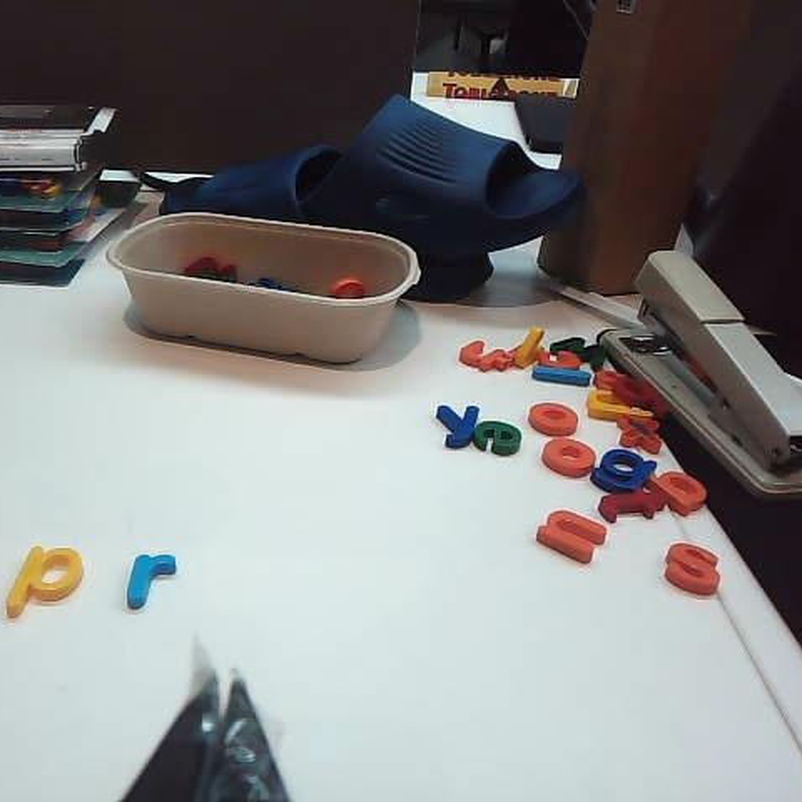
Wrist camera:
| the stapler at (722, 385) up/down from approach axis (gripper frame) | 11 cm down. |
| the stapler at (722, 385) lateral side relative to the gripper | Right. |
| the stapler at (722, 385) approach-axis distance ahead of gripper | 27 cm. |
